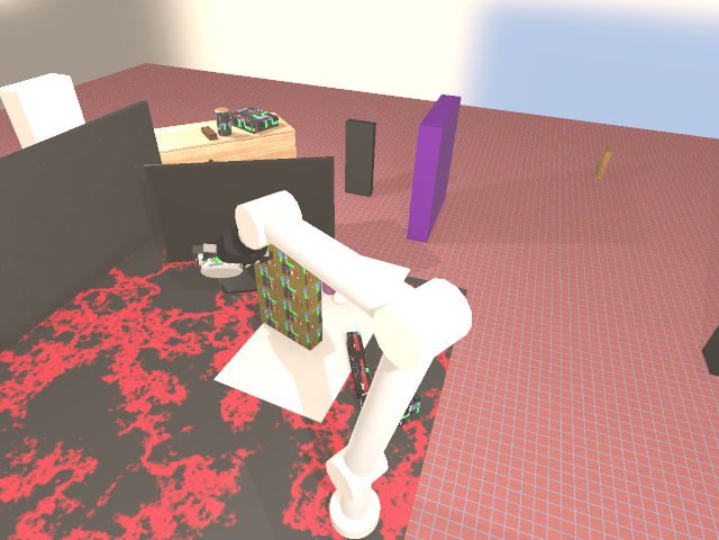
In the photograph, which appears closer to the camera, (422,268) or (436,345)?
(436,345)

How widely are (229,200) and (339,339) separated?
51.7cm

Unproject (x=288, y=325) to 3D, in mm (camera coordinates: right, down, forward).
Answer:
(-198, 154, 1286)

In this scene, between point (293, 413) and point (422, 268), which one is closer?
point (293, 413)

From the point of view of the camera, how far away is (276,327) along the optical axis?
1.330 m

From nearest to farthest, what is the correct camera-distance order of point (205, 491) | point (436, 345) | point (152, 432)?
point (436, 345), point (205, 491), point (152, 432)

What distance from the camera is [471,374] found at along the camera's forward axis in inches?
82.34

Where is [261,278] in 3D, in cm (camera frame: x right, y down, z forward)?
(-26.6, 2.3, 125.5)

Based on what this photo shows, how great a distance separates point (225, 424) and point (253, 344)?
0.256 metres

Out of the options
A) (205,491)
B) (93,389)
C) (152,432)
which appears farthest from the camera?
(93,389)

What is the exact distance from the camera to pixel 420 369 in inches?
21.40

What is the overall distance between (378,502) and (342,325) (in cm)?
54.1

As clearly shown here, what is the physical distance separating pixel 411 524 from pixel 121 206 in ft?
4.700

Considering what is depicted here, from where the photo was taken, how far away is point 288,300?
122.6 centimetres

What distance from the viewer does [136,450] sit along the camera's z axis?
3.377ft

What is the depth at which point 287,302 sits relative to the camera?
123.2 centimetres

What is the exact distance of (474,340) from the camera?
89.09 inches

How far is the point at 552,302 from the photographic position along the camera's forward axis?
8.245 ft

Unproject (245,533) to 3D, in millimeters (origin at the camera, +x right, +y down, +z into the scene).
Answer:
(-220, 509, 897)

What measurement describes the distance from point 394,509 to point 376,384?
0.485m

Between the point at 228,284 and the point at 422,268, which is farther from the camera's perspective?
the point at 422,268

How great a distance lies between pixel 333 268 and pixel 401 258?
2222 millimetres

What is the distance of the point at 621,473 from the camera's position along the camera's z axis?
5.678 ft
